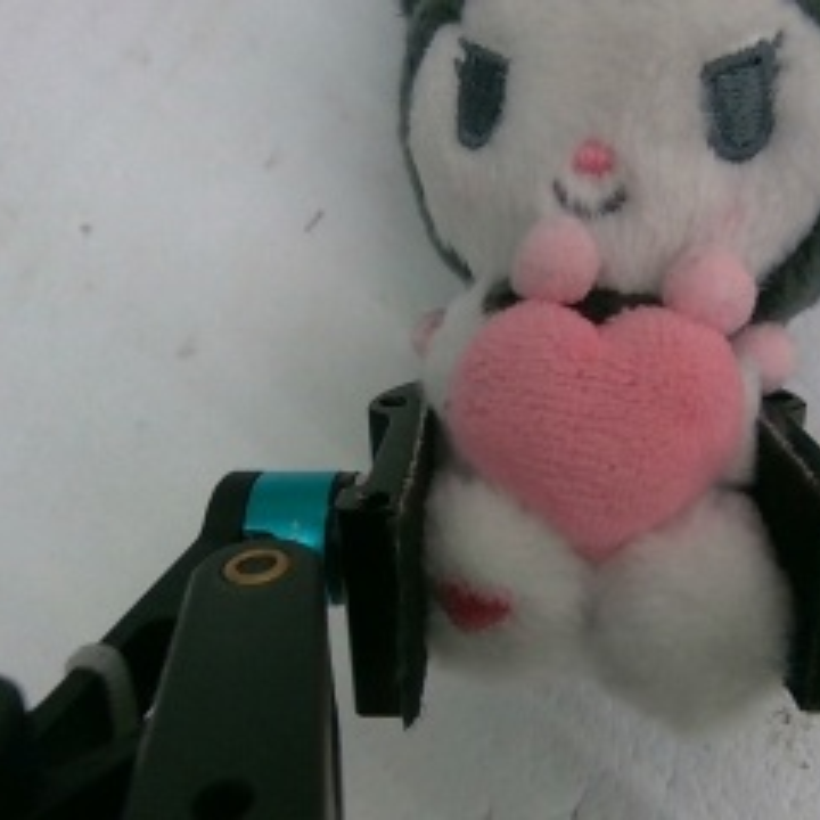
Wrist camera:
the pink heart width estimate	3.0cm
